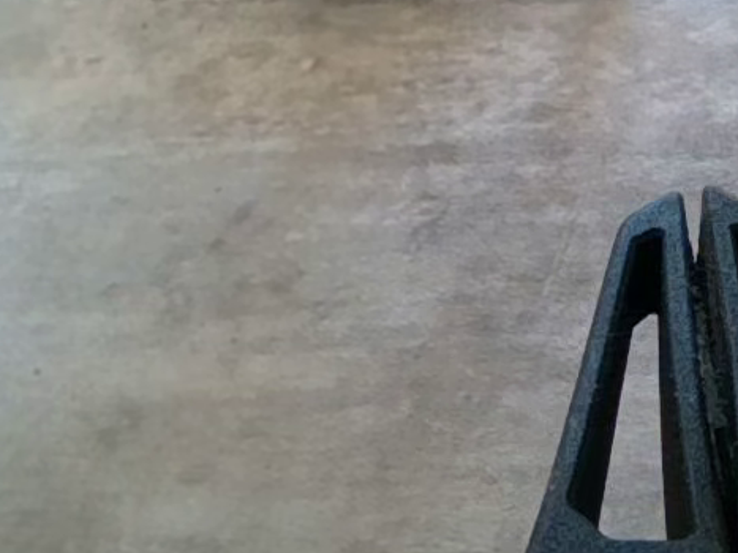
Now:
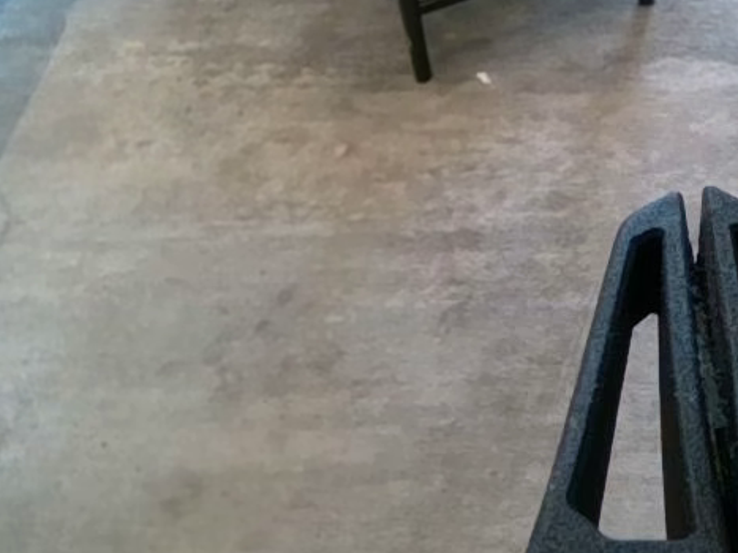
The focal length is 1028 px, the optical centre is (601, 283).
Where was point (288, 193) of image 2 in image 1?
[248, 108]
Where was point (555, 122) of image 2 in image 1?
[540, 32]
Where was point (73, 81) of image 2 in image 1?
out of view
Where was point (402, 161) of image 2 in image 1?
[373, 75]
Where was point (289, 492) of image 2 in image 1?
[239, 420]
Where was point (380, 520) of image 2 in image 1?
[338, 449]
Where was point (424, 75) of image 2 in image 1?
out of view
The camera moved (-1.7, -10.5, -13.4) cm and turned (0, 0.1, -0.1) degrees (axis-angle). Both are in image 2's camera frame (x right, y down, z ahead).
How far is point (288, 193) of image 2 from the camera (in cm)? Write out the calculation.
Same point in image 1: (248, 108)
Lens distortion: small
With the camera's turn undone = (248, 108) rotated by (0, -0.1, 0.1) degrees = (246, 107)
Shift in y = 107 − 193 = -86 px
Pixels from centre = 107 − 283 = -176 px
Depth = (focal length × move down − pixels from centre × move ahead) ÷ shift = (1028 × (-10.5) − (-176) × (-13.4)) ÷ (-86) = (-10794 − 2358.4) ÷ (-86) = -13152.4 ÷ (-86) = 152.9 cm
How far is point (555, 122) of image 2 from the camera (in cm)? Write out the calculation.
Same point in image 1: (540, 32)
Lens distortion: small
With the camera's turn undone = (540, 32) rotated by (0, -0.1, 0.1) degrees = (539, 32)
Shift in y = 32 − 122 = -90 px
Pixels from centre = 32 − 283 = -251 px
Depth = (focal length × move down − pixels from centre × move ahead) ÷ shift = (1028 × (-10.5) − (-251) × (-13.4)) ÷ (-90) = (-10794 − 3363.4) ÷ (-90) = -14157.4 ÷ (-90) = 157.3 cm
